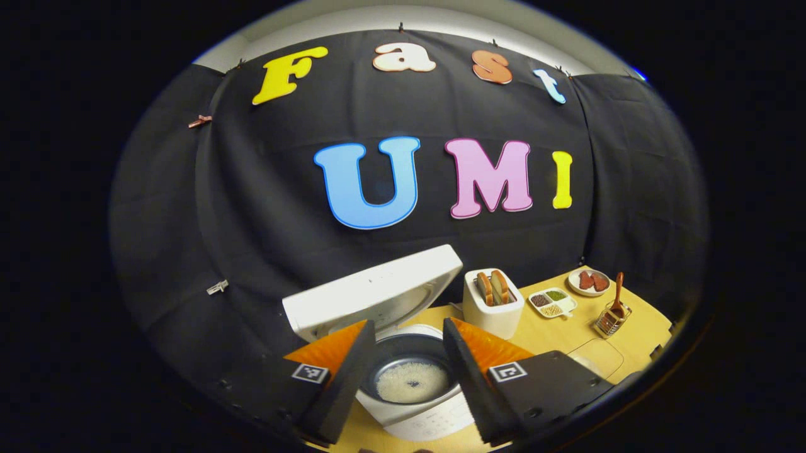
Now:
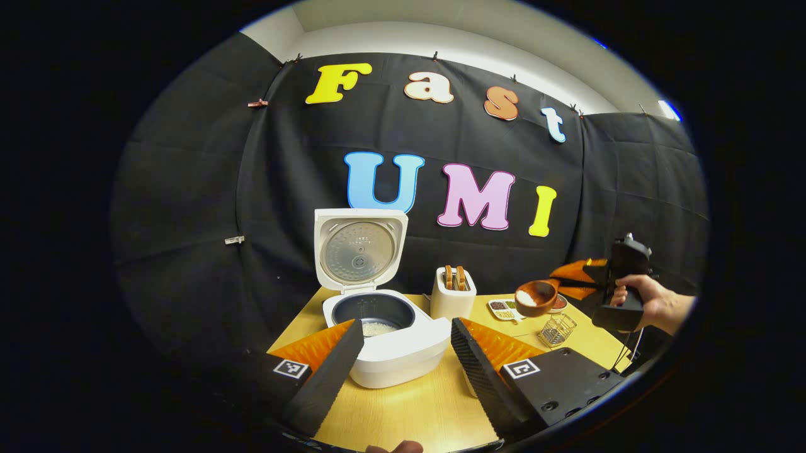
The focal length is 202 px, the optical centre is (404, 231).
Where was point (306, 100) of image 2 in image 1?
[253, 102]
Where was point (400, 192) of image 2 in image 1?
[396, 186]
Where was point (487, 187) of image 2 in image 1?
[501, 161]
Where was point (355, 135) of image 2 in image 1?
[322, 127]
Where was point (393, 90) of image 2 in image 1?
[358, 67]
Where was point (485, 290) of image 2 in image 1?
[519, 283]
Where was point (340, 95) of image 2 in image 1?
[293, 86]
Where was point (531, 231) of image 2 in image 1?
[556, 204]
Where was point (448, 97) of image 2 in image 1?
[429, 64]
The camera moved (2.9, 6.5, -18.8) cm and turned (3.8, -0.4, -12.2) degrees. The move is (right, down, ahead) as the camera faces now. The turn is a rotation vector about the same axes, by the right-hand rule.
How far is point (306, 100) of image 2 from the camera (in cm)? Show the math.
Same point in image 1: (253, 102)
Lens distortion: too large to triangulate
Estimated depth ≈ 65.5 cm
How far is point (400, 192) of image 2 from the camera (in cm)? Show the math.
Same point in image 1: (396, 186)
Lens distortion: small
Corrected for the turn = (396, 186) rotated by (-3.8, 0.4, 12.2) degrees = (406, 199)
Disparity in y = 199 - 192 = 7 px, too small to triangulate
Estimated depth ≈ 78.9 cm
